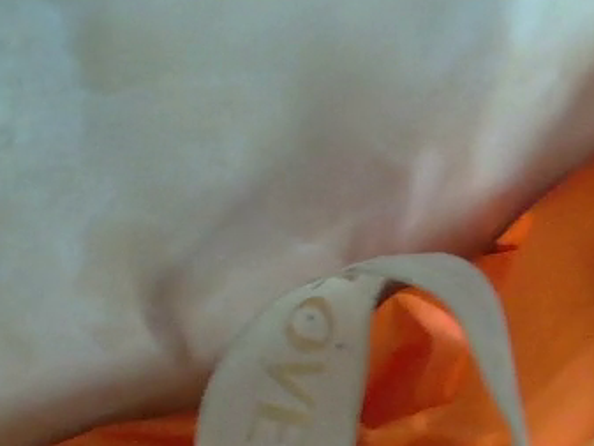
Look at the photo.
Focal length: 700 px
i need the depth for the surface at (170, 342)
Use metres. Leave out the unit.
0.138

How far does the surface at (170, 342) sit from the surface at (173, 386)? Use metres. Leave out the unit.
0.018

Which is closer to where the photo was taken from, the surface at (466, 233) or the surface at (152, 385)?
surface at (152, 385)

please estimate depth for the surface at (173, 386)
Use metres. Leave out the unit.
0.151

The surface at (267, 436) is how far from the camera? Use metres. Leave out the unit.
0.109

Depth to the surface at (575, 402), please. Use metres. Leave out the unit.
0.148

Depth to the surface at (589, 305), please. Use metres. Leave out the unit.
0.153

